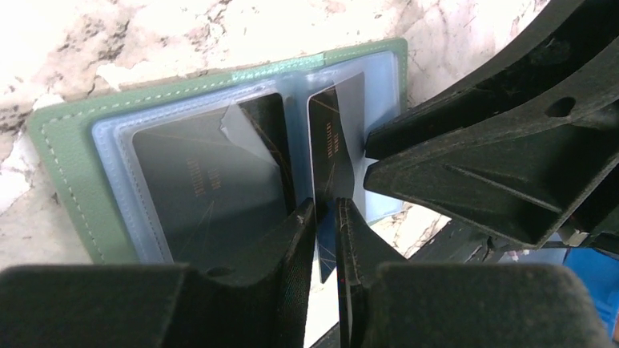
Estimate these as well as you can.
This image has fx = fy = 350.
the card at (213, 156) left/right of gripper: Left
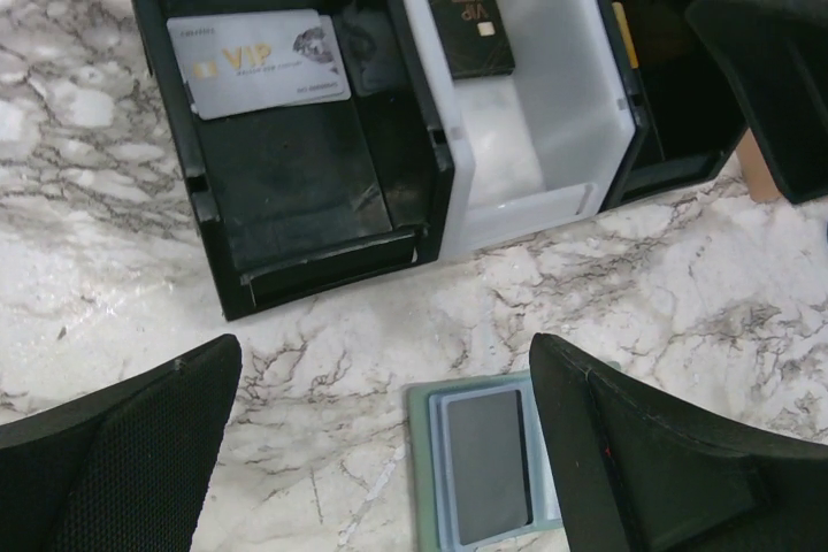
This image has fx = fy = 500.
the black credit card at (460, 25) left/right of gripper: Right
